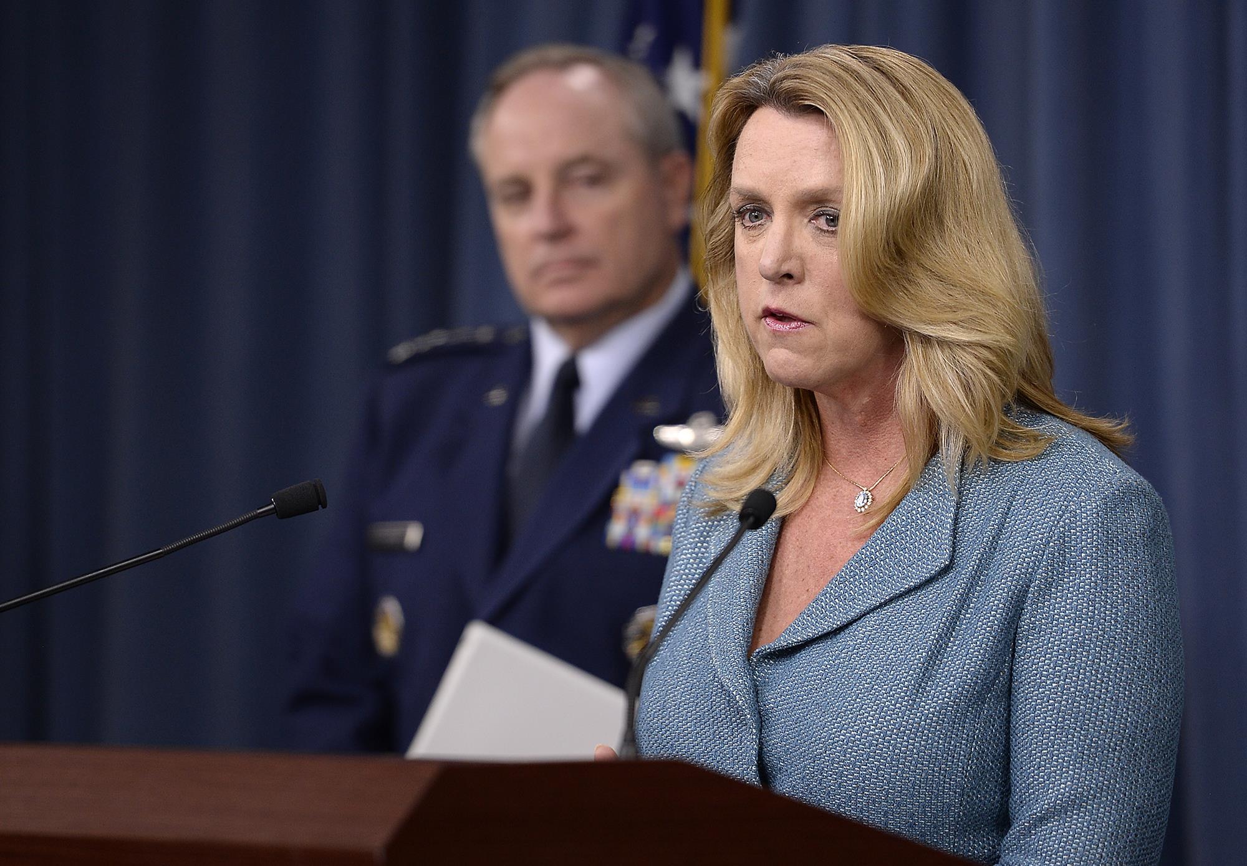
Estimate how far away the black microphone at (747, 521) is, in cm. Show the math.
Opposite edges: (768, 490), (618, 756)
True size parallel to the image plane: about 21.2 cm
Apparent size = sqrt((768 - 618)^2 + (756 - 490)^2) = 305 px
Focal length: about 7330 px
Distance = focal length * true size / apparent size = 7330 * 21.2 / 305 = 509.5 cm
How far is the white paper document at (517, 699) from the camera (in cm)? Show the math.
Opposite edges: (418, 727), (625, 725)
True size parallel to the image plane: about 15.6 cm
Apparent size = sqrt((625 - 418)^2 + (727 - 725)^2) = 207 px
Distance = focal length * true size / apparent size = 7330 * 15.6 / 207 = 552.4 cm
